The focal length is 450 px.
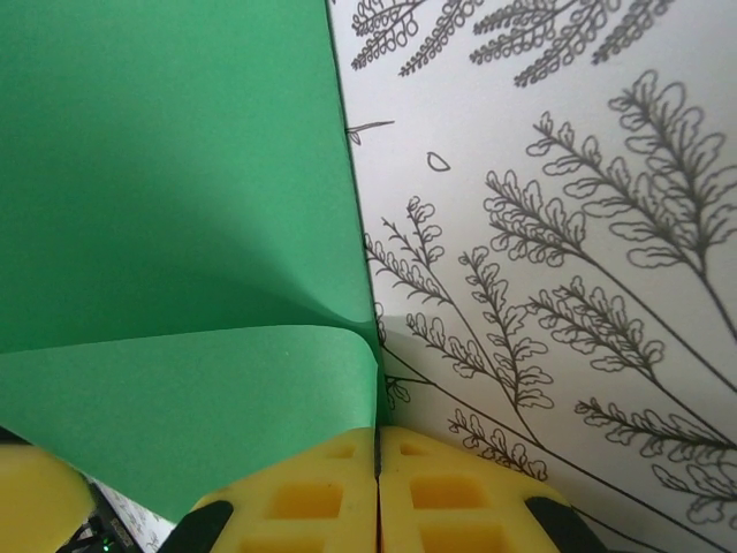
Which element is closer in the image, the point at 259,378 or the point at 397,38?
the point at 397,38

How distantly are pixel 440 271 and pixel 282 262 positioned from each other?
35 mm

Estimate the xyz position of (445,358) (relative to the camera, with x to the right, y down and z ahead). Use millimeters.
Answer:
(13, 15, 79)

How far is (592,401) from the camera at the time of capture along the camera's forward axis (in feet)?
0.205

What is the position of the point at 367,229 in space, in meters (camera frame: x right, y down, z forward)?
(-0.001, -0.008, 0.083)

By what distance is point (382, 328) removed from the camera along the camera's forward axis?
8.8cm

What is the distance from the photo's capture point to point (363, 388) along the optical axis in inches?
3.65

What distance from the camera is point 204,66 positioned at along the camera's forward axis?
0.277 ft

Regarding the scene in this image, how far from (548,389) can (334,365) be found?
0.145ft

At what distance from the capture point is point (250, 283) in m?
0.099

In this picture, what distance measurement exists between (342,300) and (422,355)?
1.9cm

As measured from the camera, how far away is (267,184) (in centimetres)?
8.9

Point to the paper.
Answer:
[174,230]

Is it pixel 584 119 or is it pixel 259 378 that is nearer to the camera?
pixel 584 119

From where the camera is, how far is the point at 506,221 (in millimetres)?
64

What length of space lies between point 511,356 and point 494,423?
1.4cm

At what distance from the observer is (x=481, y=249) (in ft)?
0.222

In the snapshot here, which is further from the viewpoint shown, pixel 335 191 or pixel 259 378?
pixel 259 378
